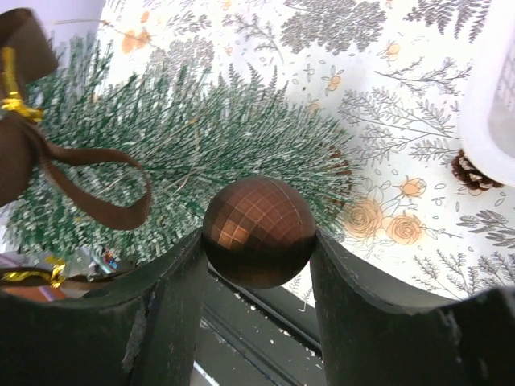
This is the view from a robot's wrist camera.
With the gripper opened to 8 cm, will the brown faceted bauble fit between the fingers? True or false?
True.
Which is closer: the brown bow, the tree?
The brown bow.
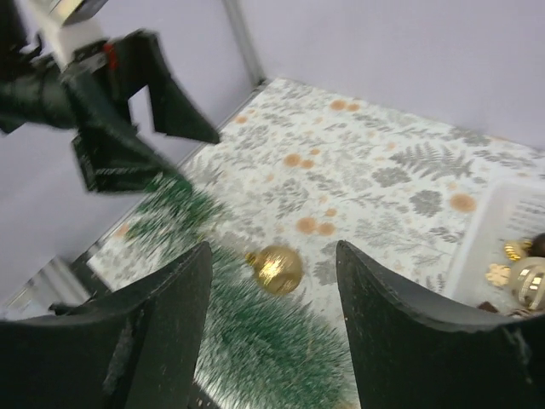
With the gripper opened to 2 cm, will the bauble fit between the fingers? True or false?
False.
